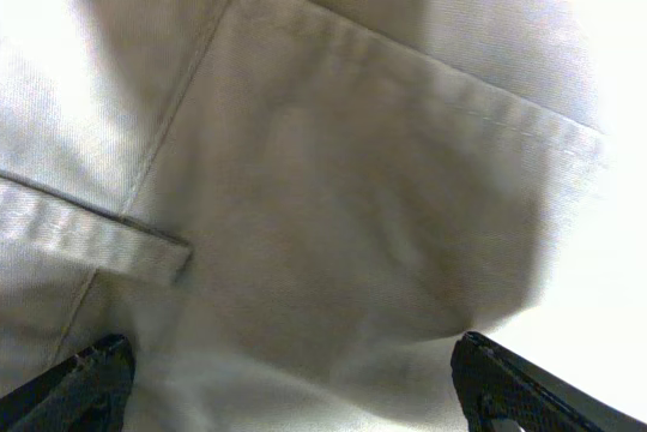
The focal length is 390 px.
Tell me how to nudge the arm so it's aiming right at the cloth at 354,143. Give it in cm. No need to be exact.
2 cm to the right / 5 cm up
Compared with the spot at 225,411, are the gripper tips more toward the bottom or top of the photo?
top
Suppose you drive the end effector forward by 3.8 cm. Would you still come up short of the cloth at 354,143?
no
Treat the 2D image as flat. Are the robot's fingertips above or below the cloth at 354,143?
below
